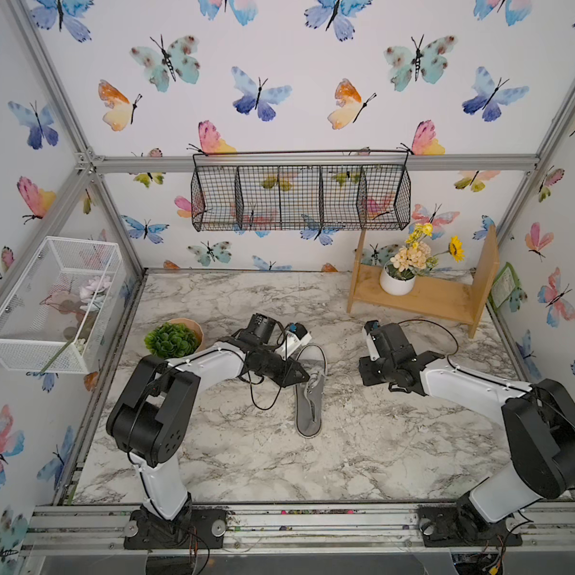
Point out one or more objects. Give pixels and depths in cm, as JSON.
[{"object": "aluminium front rail", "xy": [307, 529], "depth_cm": 76.3}, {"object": "flowers in white pot", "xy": [399, 275], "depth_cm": 102.1}, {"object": "wooden shelf rack", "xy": [463, 298], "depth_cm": 106.5}]
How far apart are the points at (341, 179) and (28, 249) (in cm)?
74.0
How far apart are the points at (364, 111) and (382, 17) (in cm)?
18.5
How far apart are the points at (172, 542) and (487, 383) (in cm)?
62.3
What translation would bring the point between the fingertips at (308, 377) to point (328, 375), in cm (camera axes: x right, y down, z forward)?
5.7, 0.8, 6.7
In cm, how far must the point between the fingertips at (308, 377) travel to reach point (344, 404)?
12.3
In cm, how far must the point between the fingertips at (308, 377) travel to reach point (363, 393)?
16.5
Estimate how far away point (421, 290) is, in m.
1.071
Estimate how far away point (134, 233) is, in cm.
115.9
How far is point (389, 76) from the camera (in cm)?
82.4
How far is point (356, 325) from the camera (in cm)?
109.4
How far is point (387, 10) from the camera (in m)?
0.733
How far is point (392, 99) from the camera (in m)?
0.863
